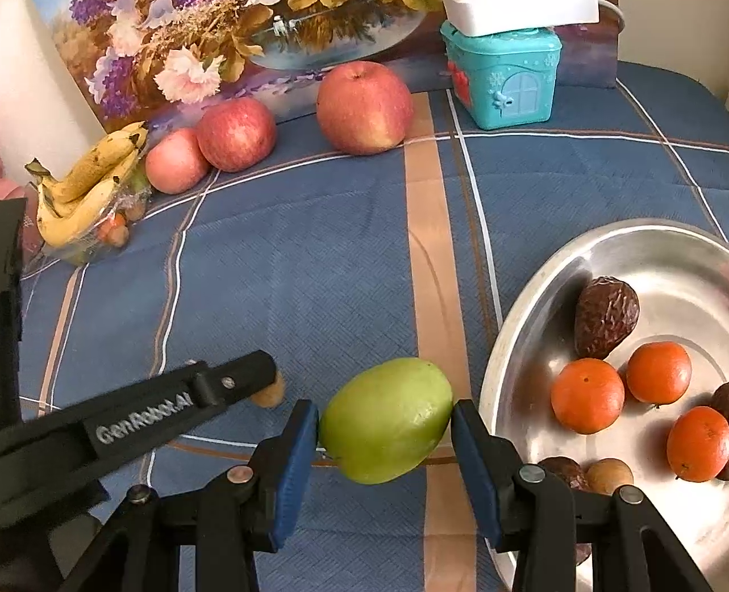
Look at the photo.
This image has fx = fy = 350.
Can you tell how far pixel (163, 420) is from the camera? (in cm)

roughly 7.4 cm

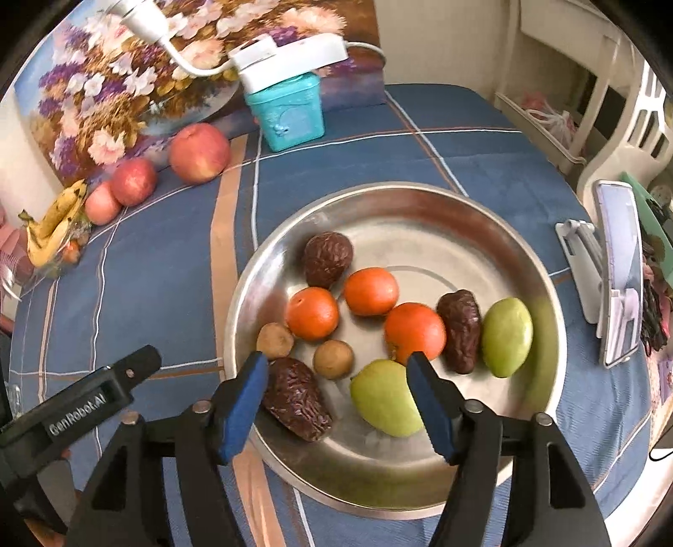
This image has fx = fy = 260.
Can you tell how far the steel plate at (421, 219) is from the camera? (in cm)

roughly 19.5 cm

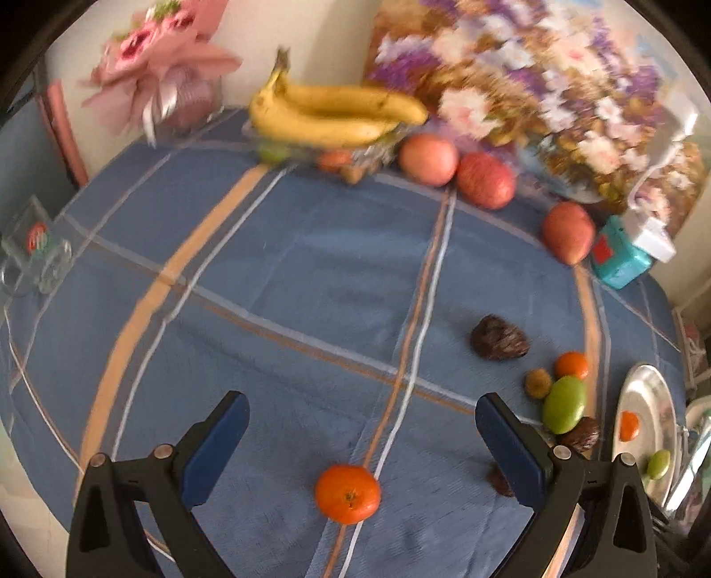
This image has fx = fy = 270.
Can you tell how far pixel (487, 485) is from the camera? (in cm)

roughly 16.0 cm

